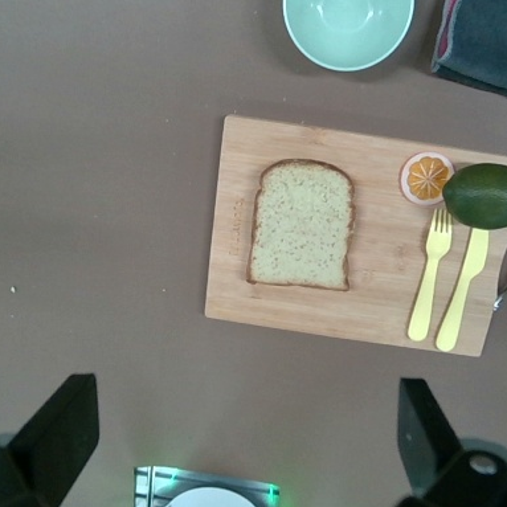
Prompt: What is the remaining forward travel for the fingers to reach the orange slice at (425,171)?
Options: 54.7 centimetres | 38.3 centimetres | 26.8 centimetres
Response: 38.3 centimetres

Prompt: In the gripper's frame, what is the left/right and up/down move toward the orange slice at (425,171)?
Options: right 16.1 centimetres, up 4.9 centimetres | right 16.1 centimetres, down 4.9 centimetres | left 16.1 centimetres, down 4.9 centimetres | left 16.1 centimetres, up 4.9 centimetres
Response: right 16.1 centimetres, up 4.9 centimetres

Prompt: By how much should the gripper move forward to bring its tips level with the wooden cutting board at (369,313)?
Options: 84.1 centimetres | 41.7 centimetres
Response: 41.7 centimetres

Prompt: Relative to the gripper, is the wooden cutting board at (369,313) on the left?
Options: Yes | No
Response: No

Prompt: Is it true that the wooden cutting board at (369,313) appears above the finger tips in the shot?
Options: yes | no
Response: yes

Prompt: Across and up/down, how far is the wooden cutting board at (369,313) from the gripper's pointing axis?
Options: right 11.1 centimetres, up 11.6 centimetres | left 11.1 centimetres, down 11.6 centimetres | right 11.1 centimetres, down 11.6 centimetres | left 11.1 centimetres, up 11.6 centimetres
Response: right 11.1 centimetres, down 11.6 centimetres

